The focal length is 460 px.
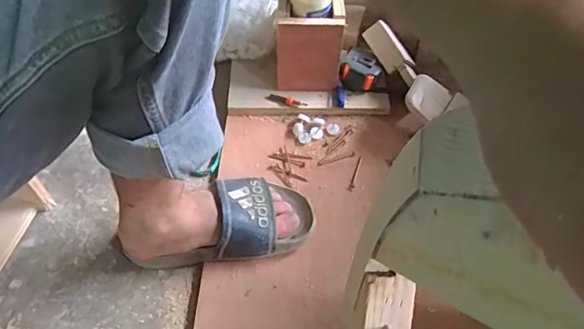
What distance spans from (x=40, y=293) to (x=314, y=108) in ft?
1.527

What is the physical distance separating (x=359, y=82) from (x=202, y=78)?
0.444 metres

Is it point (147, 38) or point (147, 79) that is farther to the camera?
point (147, 79)

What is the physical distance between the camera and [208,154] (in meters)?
0.417

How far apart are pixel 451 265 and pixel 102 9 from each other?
224mm

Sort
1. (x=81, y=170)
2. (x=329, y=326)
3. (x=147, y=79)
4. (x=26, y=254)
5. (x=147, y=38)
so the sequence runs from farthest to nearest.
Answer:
(x=81, y=170), (x=26, y=254), (x=329, y=326), (x=147, y=79), (x=147, y=38)

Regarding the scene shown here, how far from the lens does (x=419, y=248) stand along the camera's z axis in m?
0.251

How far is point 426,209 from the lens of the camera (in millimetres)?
247

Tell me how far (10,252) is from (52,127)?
0.363 m

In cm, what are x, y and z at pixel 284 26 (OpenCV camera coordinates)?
(-1.0, -20.1, 66.6)

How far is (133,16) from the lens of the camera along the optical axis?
259mm

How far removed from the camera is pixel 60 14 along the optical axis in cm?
25.7

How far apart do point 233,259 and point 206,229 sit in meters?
0.069

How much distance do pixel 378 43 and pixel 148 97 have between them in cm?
50.1

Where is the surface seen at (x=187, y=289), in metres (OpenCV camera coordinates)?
(-0.135, 0.161, 0.589)

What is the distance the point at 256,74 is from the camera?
0.780 m

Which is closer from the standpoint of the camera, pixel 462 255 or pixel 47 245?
pixel 462 255

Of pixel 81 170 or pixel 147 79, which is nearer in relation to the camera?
pixel 147 79

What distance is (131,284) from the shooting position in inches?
23.36

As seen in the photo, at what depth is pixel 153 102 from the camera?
0.321 metres

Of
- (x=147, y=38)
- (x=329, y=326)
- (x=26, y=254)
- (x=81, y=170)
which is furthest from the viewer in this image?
(x=81, y=170)

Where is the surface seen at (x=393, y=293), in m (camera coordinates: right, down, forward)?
(0.080, 0.101, 0.358)

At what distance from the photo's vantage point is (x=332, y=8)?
67.4cm
